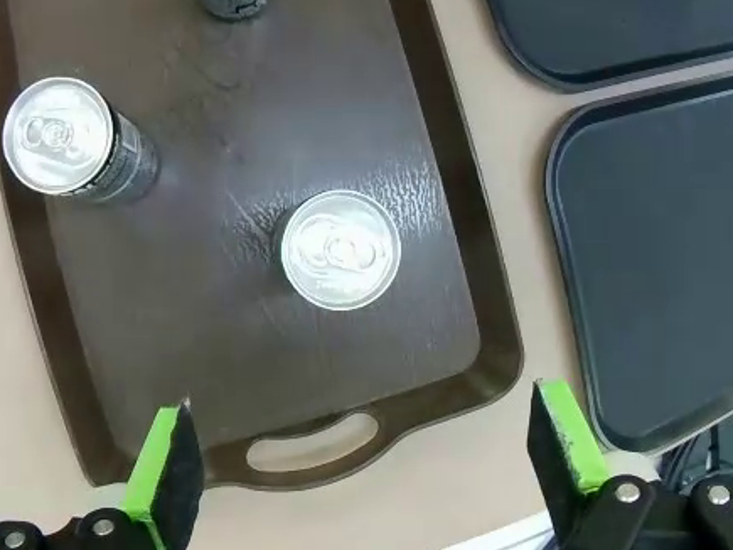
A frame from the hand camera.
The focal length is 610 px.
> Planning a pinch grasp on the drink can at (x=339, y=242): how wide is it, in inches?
2.0in
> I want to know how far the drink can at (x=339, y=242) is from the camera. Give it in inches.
10.2in
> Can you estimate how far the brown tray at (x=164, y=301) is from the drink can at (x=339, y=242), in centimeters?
15.6cm
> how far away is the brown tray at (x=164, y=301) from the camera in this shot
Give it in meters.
0.369m
